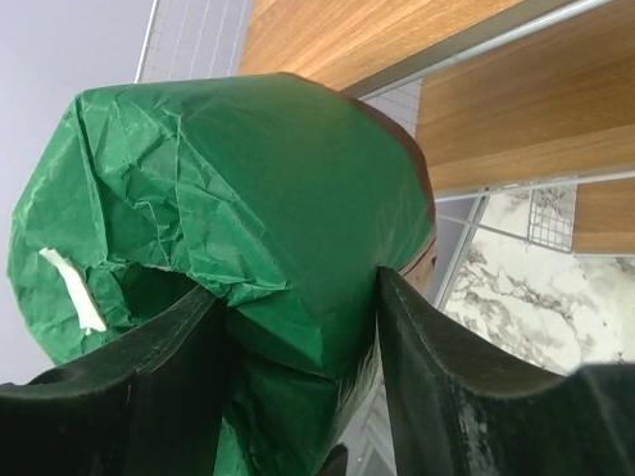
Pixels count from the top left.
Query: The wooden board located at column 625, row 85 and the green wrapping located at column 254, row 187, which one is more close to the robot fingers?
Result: Considering the wooden board located at column 625, row 85 and the green wrapping, the one nearest the gripper tips turns out to be the green wrapping.
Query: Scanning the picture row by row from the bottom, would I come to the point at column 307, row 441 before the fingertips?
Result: Yes.
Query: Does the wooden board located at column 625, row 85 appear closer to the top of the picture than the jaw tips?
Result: Yes.
